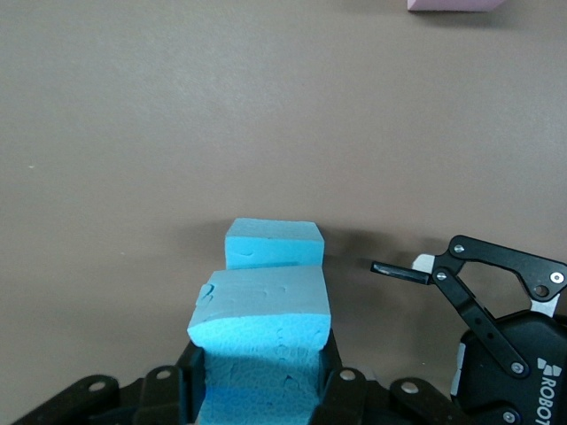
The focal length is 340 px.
Which one is more in the foreground, the point at (497, 237) or the point at (510, 379)?
(a) the point at (497, 237) (b) the point at (510, 379)
Answer:
b
What is the distance between the point at (409, 313) and the point at (510, 379), measured point to point?
(a) 470 mm (b) 97 mm (c) 1034 mm (d) 214 mm
Answer:
b
How far back from the lens is the point at (409, 313)?
(a) 276 mm (b) 416 mm (c) 122 mm (d) 183 mm
Answer:
a
